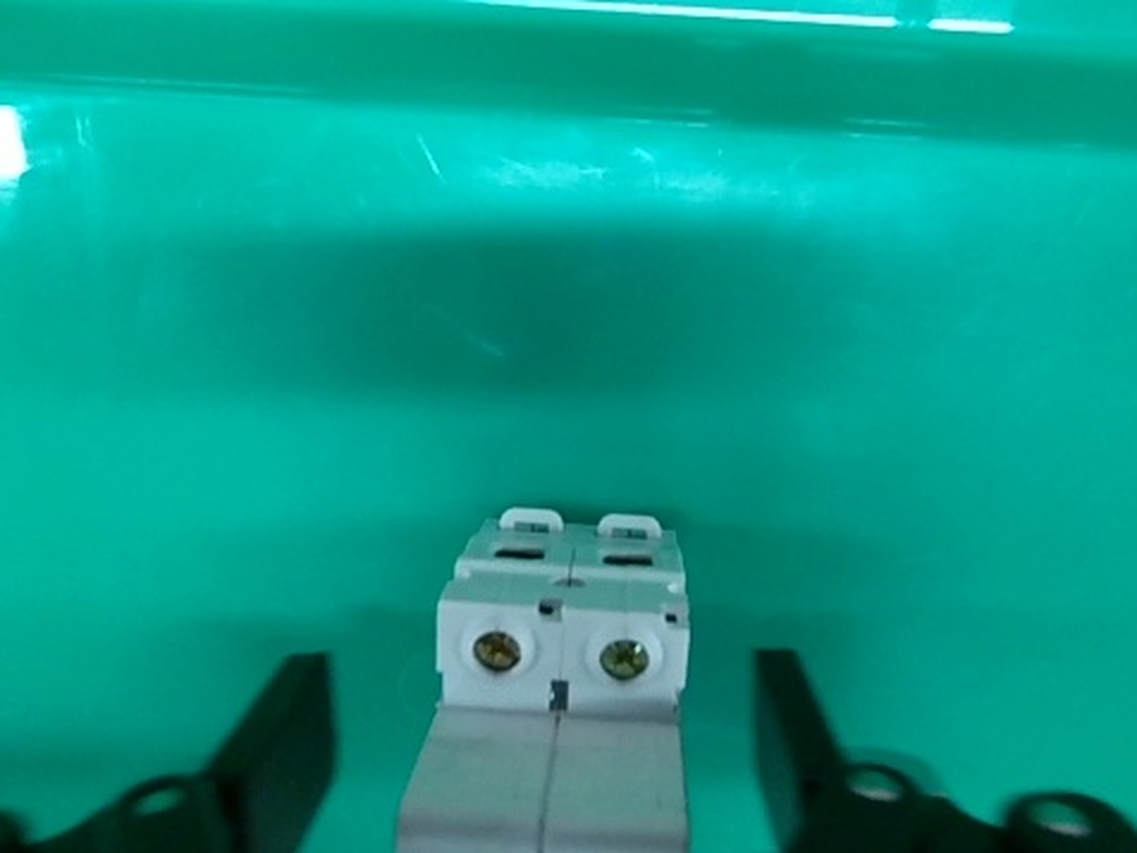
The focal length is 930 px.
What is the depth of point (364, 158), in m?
0.165
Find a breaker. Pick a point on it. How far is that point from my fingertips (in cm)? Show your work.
Where the fingertips would meet: at (542, 684), depth ≈ 16.4 cm
Breaker: at (557, 727), depth ≈ 13.2 cm
Forward = object depth − fingertip depth = 13.2 − 16.4 = -3.2 cm
Right of the fingertips ≈ 0.4 cm
Down from the fingertips ≈ -0.5 cm
Straight-line distance = √(forward² + right² + down²) = √((-3.2)² + 0.4² + (-0.5)²) = 3.3 cm
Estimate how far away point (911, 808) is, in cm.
10.5
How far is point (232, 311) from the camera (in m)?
0.170
